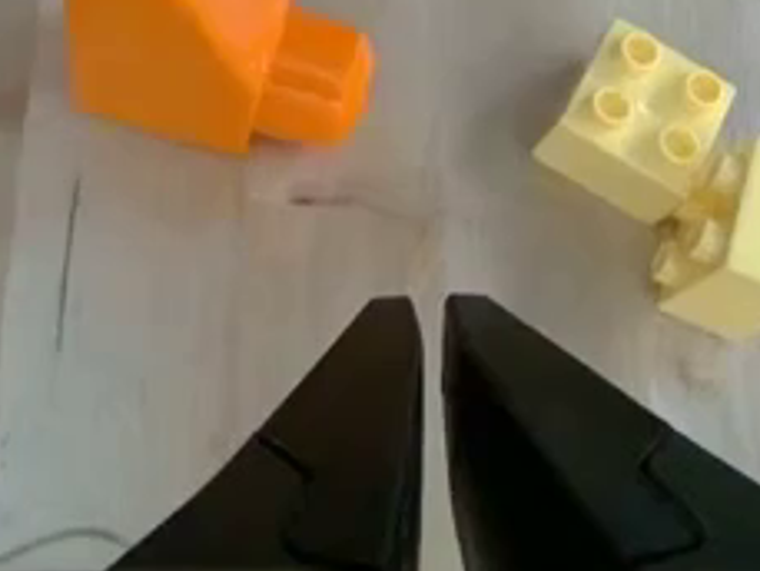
Input: Suppose the pale yellow block at (632, 141) is pushed on its left side, camera view. Does it slide toward the orange block at (204, 64)?
Output: no
Input: With the camera looking straight north, which compass direction, west or east, leads from the pale yellow block at (632, 141) toward the orange block at (204, 64)?
Output: west
